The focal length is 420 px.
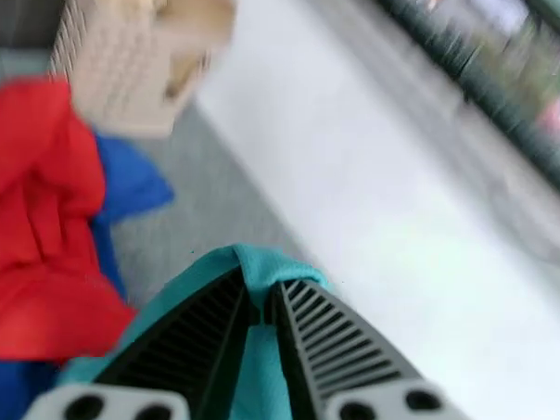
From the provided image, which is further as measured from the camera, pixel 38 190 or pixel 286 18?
pixel 286 18

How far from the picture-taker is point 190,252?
0.43 m

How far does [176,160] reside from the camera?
48.4cm

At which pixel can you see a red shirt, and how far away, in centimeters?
(42, 218), 31.7 centimeters

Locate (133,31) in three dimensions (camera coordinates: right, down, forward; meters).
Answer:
(-0.123, -0.150, 0.352)

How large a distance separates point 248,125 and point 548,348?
0.41 m

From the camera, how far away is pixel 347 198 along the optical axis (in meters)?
0.49

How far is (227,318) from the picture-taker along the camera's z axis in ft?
0.35

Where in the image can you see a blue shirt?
(126, 184)

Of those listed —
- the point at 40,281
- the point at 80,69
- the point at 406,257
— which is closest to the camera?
the point at 40,281

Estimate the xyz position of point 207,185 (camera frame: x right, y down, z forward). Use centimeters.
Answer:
(-8.6, -2.8, 49.4)

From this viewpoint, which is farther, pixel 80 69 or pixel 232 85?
pixel 232 85

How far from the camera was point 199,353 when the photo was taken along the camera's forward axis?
9.3 cm

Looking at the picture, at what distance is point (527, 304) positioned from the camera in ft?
1.36

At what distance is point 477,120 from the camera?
1.329ft

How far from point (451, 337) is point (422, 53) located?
0.988 ft

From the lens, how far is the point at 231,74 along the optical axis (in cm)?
53.4

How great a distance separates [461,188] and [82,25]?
376 millimetres

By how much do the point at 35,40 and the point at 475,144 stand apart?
46.2 centimetres
